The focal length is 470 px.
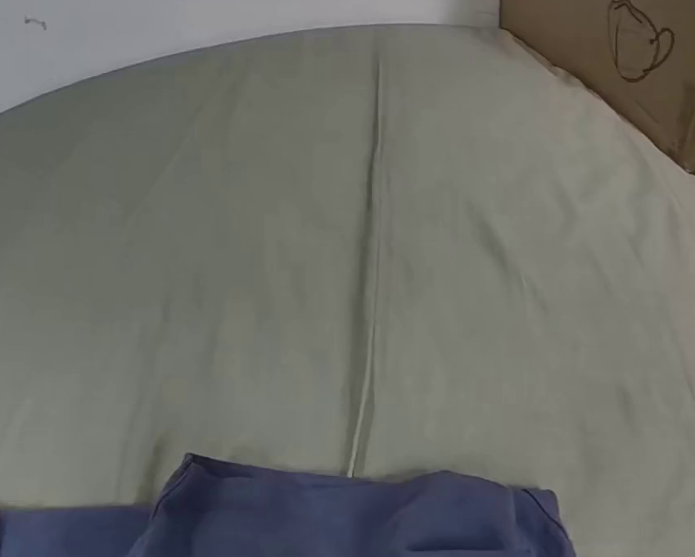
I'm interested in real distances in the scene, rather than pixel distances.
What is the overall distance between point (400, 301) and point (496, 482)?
0.424 feet

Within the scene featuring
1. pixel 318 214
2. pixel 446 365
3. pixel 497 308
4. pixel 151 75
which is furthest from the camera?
pixel 151 75

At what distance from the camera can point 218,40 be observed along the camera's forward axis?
86.8 cm

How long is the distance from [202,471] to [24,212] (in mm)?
402

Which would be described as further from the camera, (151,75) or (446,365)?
(151,75)

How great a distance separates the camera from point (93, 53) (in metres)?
0.819

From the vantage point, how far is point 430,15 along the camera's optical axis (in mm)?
901

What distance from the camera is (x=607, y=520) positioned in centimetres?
19.3

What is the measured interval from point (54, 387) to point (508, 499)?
0.277 m

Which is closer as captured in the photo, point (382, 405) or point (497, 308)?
point (382, 405)

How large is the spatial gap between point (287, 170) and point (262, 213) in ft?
0.226

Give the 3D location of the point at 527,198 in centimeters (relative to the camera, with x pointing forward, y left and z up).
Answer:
(39.1, -15.5, 7.4)

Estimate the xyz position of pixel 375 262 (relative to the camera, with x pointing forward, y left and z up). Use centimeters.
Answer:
(32.8, -1.9, 1.1)

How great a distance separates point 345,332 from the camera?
281 mm

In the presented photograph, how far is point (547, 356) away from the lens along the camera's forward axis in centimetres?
26.8

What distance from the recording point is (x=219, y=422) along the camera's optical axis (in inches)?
9.23

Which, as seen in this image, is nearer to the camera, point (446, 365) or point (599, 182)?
point (446, 365)

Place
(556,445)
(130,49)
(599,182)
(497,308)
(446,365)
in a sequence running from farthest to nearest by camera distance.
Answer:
(130,49)
(599,182)
(497,308)
(446,365)
(556,445)

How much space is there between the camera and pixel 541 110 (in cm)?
54.2

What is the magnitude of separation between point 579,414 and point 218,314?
0.228 meters

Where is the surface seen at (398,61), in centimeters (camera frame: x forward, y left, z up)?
(67.7, -8.8, 33.1)

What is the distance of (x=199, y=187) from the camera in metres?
0.417

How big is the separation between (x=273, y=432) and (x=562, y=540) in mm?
156
